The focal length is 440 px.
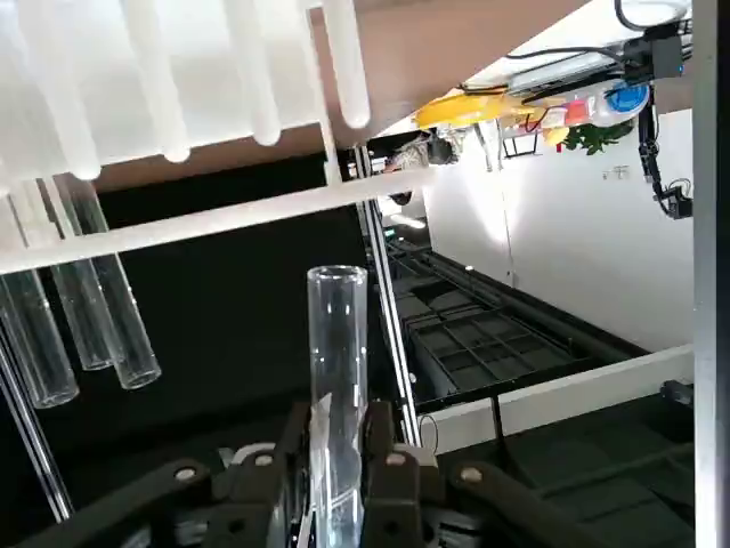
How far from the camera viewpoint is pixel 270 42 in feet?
0.56

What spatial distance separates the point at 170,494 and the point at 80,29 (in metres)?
0.17

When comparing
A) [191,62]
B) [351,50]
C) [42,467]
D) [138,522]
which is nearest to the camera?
[138,522]

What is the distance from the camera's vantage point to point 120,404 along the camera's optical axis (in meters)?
1.38

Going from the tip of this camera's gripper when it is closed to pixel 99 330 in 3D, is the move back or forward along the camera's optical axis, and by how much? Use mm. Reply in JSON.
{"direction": "forward", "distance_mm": 32}

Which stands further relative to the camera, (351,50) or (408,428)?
(408,428)

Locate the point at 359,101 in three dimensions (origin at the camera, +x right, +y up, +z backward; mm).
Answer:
(-2, 54, -132)

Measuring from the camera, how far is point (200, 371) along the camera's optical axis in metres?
1.40

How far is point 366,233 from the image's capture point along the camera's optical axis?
1.41 m

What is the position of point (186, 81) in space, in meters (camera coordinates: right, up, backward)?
(-0.070, 0.077, -0.171)

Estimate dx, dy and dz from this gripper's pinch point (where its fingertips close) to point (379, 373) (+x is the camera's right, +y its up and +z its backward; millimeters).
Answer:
(49, -263, -1327)

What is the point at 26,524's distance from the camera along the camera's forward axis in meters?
1.34

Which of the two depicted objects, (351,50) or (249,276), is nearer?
(351,50)

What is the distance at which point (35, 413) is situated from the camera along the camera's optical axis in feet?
4.33

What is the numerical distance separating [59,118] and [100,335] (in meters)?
0.09

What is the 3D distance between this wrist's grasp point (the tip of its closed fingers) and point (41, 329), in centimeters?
13.2

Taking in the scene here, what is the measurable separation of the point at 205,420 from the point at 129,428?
235mm

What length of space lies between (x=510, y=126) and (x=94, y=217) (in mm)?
942

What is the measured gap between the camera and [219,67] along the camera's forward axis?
0.17 m

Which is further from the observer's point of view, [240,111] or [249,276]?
[249,276]

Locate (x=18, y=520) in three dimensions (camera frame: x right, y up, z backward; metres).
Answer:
(-1.057, -0.728, -1.338)

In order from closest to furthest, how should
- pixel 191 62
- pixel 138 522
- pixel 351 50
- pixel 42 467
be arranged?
1. pixel 138 522
2. pixel 351 50
3. pixel 191 62
4. pixel 42 467

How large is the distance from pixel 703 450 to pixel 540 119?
0.80m

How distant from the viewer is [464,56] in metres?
0.40

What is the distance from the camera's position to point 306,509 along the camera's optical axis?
14.8cm

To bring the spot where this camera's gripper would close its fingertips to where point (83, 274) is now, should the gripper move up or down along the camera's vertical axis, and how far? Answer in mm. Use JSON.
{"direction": "up", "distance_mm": 53}

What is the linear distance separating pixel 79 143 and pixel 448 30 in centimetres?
27.2
